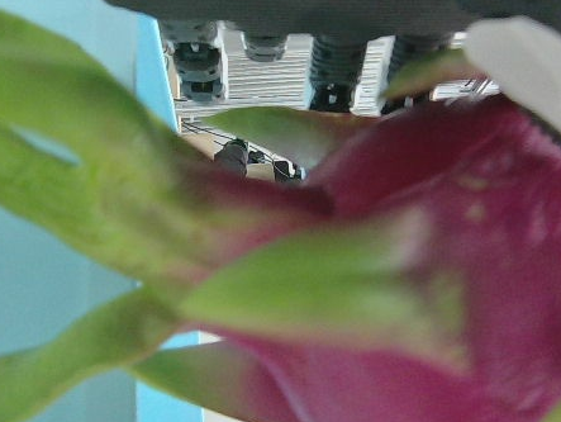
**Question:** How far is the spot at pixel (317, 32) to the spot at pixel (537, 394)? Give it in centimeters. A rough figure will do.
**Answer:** 7 centimeters

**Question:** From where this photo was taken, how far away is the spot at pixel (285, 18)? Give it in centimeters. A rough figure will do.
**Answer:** 10 centimeters

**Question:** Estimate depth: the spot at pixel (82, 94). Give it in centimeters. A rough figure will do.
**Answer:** 10 centimeters

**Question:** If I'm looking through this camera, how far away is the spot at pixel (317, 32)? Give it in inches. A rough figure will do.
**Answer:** 4 inches

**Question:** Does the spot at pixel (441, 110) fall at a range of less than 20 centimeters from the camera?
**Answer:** yes

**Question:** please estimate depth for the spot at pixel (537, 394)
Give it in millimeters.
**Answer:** 99 millimeters

